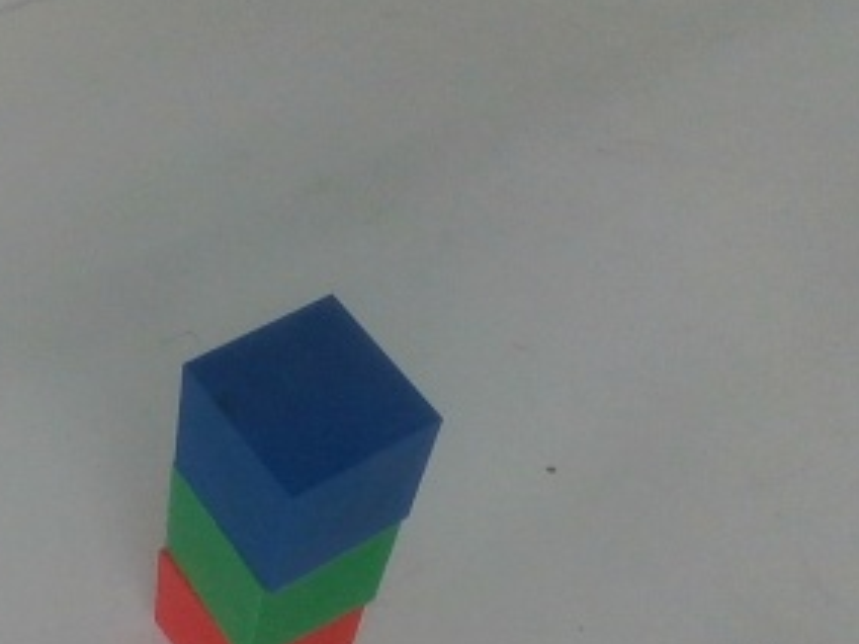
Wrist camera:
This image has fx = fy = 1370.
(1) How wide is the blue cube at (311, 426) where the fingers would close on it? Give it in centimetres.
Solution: 6.6cm
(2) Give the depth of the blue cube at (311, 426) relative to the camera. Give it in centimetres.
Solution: 35.2cm
